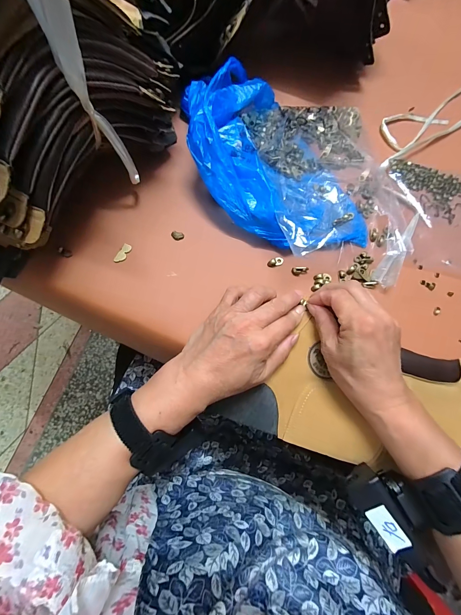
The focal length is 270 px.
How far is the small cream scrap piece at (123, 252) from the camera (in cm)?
30.1
